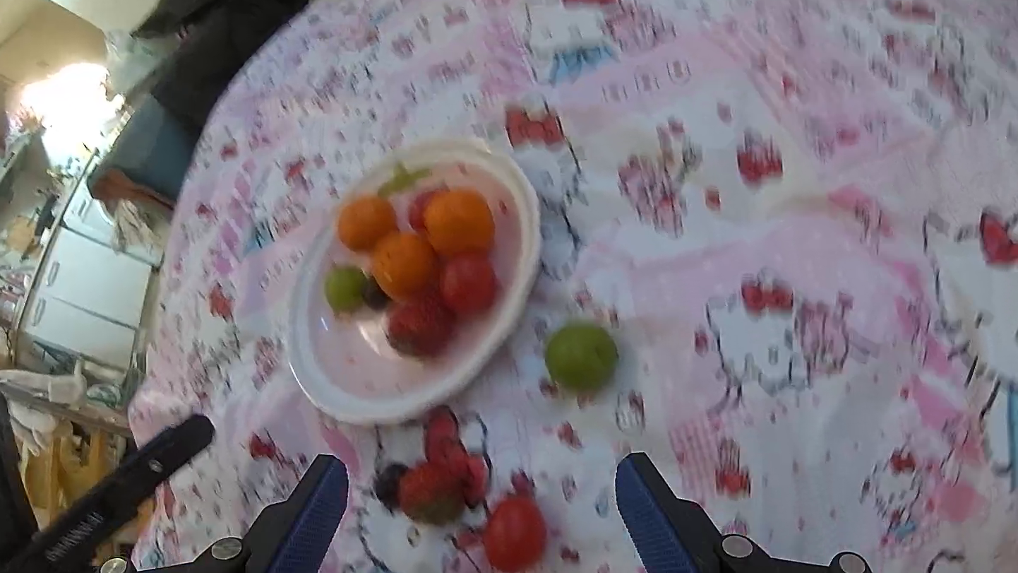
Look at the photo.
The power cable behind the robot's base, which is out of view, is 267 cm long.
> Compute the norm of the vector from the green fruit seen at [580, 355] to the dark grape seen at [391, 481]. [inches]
4.7
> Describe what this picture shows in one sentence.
A gripper is above a table with a pink and white cartoon-cat cloth, where small round fruits in orange, red, green and dark colours lie in a white dish and beside it.
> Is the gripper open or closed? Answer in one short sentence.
The gripper is open.
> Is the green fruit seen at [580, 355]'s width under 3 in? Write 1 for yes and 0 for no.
1
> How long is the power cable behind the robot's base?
267 cm
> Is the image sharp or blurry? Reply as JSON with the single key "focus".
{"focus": "blurry"}
